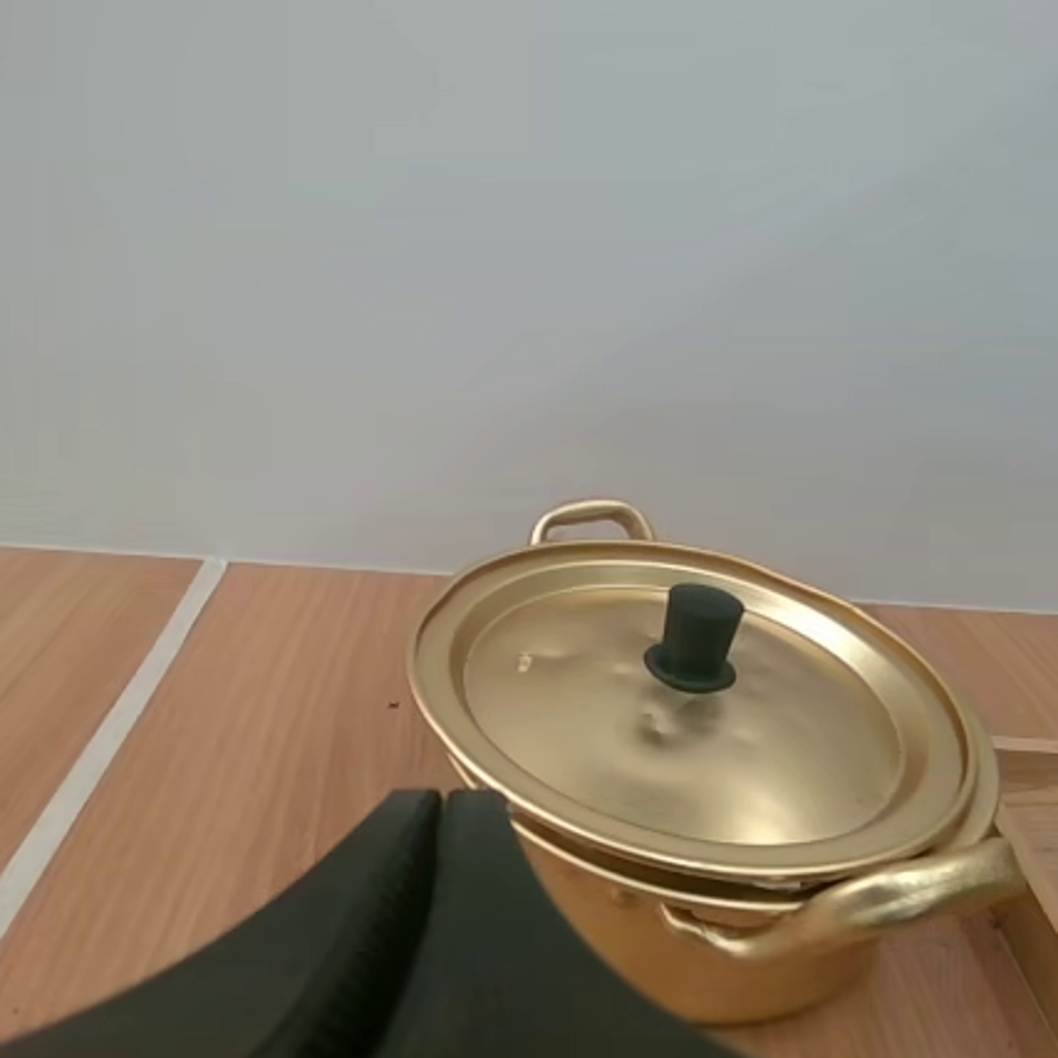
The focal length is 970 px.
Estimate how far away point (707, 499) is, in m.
0.480
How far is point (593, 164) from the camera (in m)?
0.404
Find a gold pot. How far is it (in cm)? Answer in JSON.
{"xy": [729, 791], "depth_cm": 24.9}
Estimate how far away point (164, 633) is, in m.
0.429
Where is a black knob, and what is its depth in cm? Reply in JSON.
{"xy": [695, 638], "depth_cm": 27.8}
